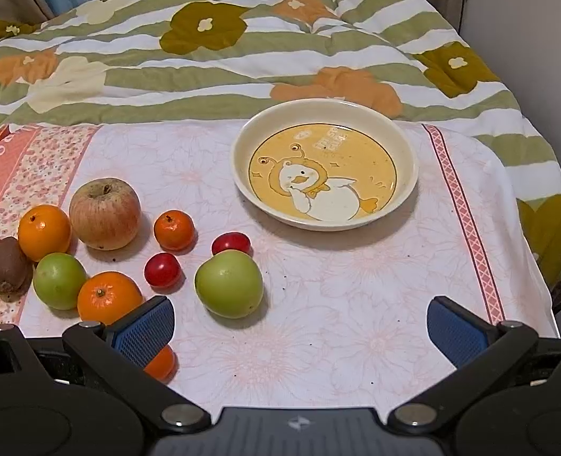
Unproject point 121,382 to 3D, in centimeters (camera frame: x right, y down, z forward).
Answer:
(-3.1, 3.0, 6.8)

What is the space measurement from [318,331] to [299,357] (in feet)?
0.092

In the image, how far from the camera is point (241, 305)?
304 millimetres

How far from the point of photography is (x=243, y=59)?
2.938 feet

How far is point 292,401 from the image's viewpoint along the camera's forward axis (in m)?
0.283

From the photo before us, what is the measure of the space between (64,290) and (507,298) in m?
0.401

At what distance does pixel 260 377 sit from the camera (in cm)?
29.7

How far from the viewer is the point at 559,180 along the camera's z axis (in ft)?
2.045

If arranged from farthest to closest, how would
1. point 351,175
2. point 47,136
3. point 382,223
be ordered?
point 47,136
point 351,175
point 382,223

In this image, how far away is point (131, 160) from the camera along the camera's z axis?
1.491 feet

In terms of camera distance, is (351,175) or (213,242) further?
(351,175)

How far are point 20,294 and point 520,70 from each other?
1330mm

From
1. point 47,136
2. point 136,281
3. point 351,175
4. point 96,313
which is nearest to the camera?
point 96,313

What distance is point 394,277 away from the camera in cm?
34.9

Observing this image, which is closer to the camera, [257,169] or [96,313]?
[96,313]

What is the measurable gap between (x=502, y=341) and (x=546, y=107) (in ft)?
3.794

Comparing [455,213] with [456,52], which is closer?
[455,213]

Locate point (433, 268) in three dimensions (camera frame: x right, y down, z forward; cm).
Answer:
(14.3, 3.9, 35.3)

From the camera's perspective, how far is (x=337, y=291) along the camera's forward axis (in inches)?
13.48

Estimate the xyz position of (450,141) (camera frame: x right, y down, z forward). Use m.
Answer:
(0.214, -0.108, 0.459)

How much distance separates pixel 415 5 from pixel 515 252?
0.973 meters

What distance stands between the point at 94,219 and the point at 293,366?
0.697 feet

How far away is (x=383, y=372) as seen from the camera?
295mm
